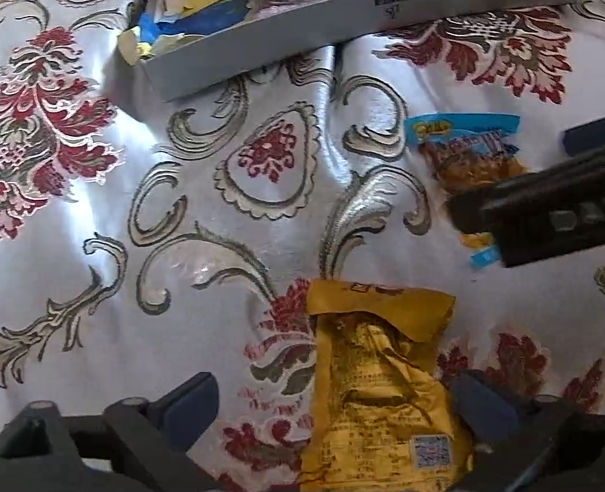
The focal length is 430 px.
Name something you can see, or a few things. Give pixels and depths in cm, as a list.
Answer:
- crumpled yellow snack packet [382,392]: 14.5 cm

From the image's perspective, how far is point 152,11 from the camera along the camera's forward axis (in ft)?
1.074

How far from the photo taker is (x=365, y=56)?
251 mm

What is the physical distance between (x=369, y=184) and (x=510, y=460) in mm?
152

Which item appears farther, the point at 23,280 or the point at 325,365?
the point at 23,280

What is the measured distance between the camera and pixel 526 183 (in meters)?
0.116

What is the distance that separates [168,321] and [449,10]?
10.63 inches

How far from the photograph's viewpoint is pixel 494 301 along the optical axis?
17.2 centimetres

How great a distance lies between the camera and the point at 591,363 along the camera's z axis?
0.399 feet

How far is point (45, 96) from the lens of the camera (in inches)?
9.87

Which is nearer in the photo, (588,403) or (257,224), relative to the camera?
(588,403)

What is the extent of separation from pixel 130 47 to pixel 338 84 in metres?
0.136

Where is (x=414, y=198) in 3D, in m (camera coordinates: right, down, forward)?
(0.057, -0.024, 0.211)

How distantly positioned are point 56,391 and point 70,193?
0.124 metres

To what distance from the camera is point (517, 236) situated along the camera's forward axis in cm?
11.7

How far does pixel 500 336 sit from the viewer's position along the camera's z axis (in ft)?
0.514

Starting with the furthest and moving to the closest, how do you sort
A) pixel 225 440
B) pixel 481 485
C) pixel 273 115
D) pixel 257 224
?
1. pixel 273 115
2. pixel 257 224
3. pixel 225 440
4. pixel 481 485

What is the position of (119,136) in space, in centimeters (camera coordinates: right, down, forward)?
(-12.2, -7.4, 25.8)
